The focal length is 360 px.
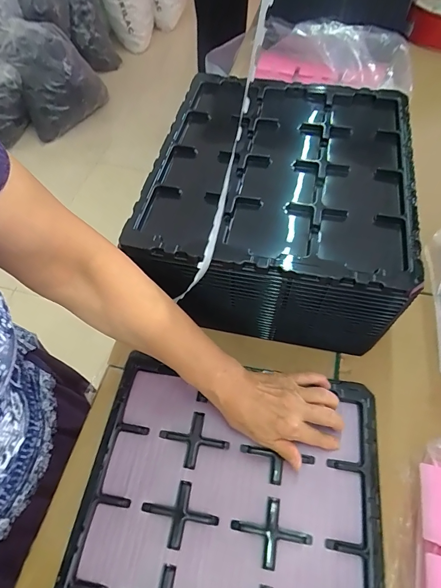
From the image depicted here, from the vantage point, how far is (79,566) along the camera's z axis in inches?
15.35

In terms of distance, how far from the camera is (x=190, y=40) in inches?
90.45

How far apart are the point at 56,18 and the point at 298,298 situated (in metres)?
2.109

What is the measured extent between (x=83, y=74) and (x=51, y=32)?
0.233 m

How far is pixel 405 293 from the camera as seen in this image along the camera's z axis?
0.373m

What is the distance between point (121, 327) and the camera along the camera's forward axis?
1.240 ft

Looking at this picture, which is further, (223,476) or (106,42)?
(106,42)

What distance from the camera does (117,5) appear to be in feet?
6.874

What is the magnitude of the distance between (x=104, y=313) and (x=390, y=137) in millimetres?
457

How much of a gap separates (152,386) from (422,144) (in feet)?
3.290

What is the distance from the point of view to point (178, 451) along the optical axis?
45.2 cm

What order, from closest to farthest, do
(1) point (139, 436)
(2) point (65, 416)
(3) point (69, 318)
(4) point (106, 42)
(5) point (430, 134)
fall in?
(1) point (139, 436) < (2) point (65, 416) < (3) point (69, 318) < (5) point (430, 134) < (4) point (106, 42)

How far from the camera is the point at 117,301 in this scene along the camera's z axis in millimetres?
371

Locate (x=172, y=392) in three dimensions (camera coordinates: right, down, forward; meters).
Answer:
(-0.066, 0.135, 0.494)

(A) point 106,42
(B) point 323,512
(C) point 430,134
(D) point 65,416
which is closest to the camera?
(B) point 323,512

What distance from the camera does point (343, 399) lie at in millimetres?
469

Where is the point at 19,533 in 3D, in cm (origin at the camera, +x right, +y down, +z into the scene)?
(-25.3, 30.1, 45.1)

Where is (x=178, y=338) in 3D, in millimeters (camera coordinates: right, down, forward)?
(-45, 49, 392)

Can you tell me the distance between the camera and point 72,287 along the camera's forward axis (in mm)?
350

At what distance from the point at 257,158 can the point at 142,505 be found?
463 millimetres

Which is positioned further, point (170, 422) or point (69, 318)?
point (69, 318)

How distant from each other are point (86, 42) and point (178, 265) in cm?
224.9

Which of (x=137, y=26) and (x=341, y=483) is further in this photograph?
(x=137, y=26)
